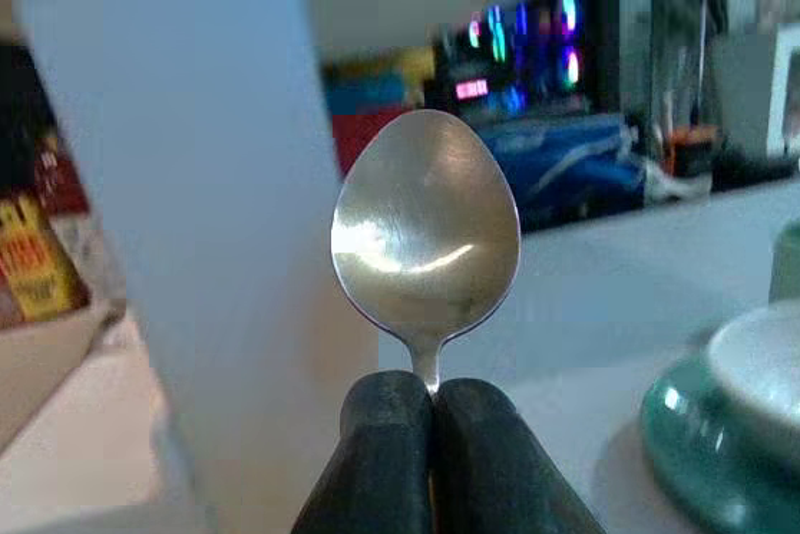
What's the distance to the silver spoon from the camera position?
0.131 meters.

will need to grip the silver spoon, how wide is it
0.045 meters.

